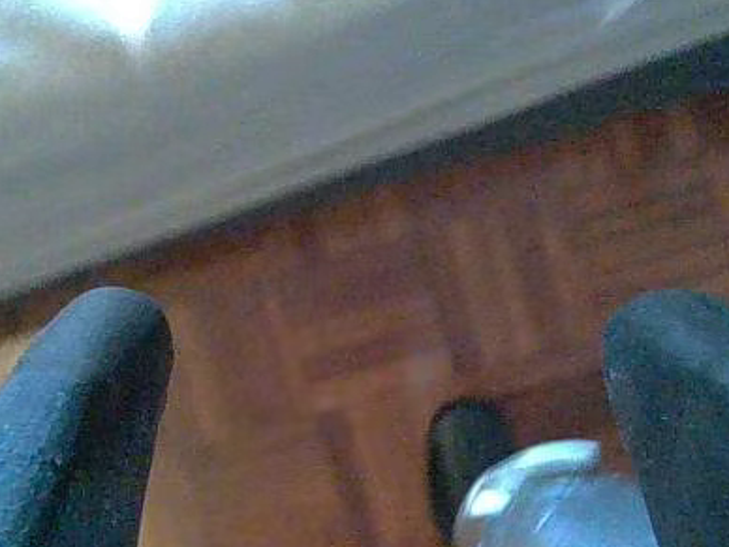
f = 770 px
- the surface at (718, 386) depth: 7.7cm
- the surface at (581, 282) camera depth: 62.3cm
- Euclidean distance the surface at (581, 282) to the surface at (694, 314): 54.9cm
